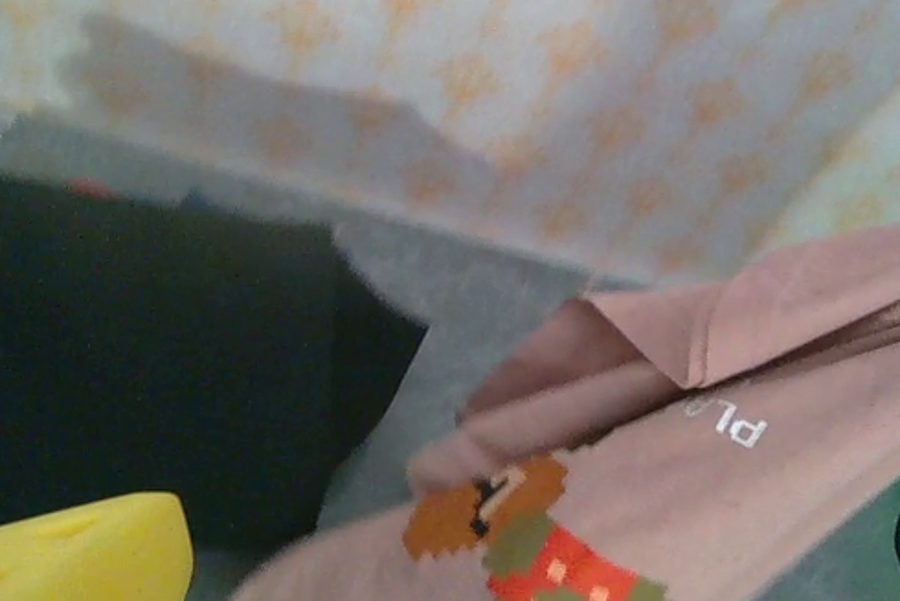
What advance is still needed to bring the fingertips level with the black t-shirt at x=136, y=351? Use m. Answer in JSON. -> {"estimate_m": 0.28}
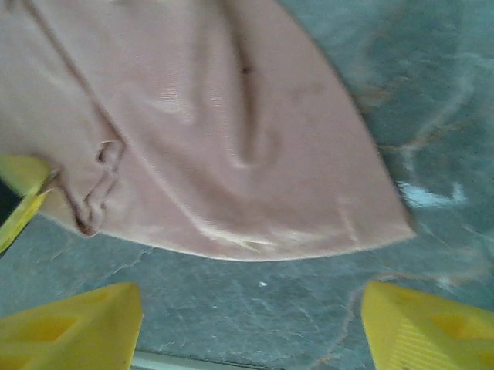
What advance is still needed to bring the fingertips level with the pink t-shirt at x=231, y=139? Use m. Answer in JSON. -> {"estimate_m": 0.06}
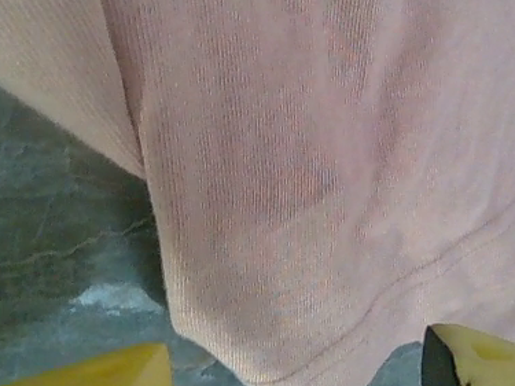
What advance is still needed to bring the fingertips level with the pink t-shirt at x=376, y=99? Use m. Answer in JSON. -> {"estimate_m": 0.06}
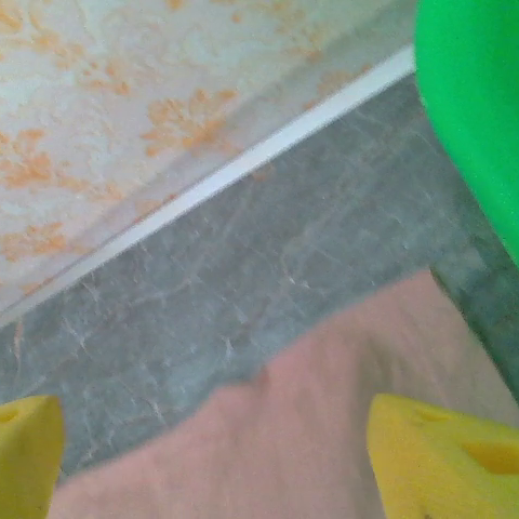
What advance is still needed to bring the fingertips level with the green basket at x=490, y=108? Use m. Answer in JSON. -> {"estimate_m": 0.03}
